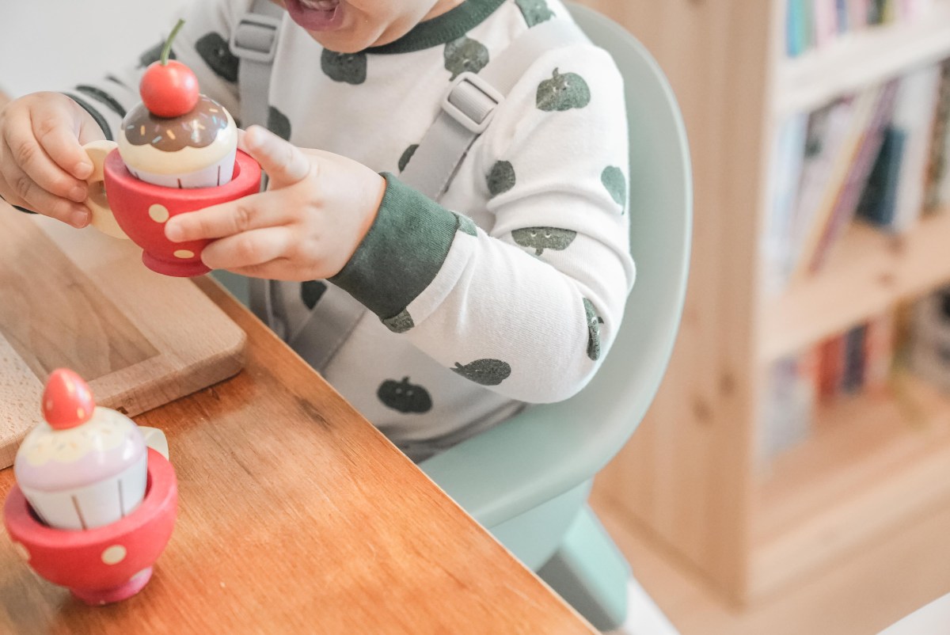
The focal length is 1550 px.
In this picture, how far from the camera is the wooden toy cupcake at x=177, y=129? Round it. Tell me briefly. Approximately 69 cm.
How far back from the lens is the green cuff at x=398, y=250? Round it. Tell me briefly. It's 80 cm away.
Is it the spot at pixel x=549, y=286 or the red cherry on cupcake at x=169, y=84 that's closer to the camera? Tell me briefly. The red cherry on cupcake at x=169, y=84 is nearer.
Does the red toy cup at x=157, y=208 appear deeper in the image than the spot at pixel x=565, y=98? no
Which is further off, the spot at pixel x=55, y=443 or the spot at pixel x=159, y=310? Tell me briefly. The spot at pixel x=159, y=310 is the more distant one.
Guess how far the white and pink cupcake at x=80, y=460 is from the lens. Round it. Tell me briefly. Maybe 63 cm.
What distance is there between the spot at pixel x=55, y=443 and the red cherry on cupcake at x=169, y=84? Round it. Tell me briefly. It comes to 16 cm.
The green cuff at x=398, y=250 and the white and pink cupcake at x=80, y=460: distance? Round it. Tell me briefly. The distance is about 23 cm.
